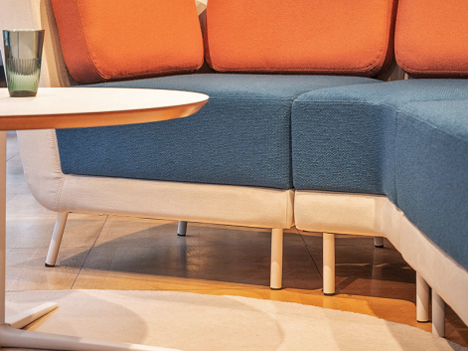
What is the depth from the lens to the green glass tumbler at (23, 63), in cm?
149.7
